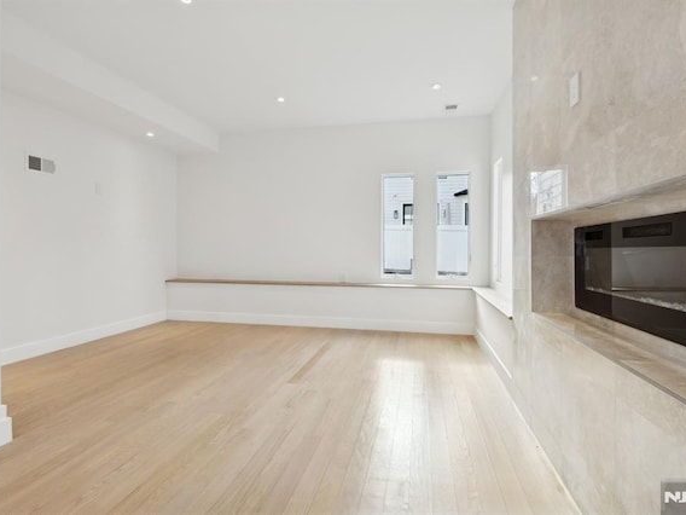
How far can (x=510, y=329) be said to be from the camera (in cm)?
280

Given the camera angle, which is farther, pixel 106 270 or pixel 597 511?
pixel 106 270

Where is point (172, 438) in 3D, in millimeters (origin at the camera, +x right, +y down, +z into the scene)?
(-1018, 1079, 2129)

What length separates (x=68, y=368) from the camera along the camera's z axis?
3.45m

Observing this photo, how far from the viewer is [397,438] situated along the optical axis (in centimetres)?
210

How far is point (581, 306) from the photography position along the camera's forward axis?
1925 mm

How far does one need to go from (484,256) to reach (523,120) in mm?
2712

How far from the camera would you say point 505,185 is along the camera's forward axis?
4.06 meters

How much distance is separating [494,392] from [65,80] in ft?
15.4

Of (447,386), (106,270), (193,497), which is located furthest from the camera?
(106,270)

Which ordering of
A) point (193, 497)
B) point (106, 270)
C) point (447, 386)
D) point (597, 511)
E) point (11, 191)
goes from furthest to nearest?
point (106, 270), point (11, 191), point (447, 386), point (193, 497), point (597, 511)

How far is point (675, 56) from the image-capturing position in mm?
966

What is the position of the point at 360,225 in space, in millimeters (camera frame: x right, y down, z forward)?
(271, -482, 5319)

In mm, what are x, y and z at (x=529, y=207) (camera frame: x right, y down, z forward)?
(1209, -323, 2248)

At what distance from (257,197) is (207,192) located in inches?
35.7

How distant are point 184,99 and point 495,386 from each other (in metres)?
4.71

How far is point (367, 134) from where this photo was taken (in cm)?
527

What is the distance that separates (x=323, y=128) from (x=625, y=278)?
4.72 metres

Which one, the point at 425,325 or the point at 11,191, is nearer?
the point at 11,191

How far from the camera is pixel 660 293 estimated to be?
124cm

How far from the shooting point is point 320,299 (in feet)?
17.1

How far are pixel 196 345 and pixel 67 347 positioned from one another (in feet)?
4.75

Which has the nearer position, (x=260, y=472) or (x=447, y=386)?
(x=260, y=472)
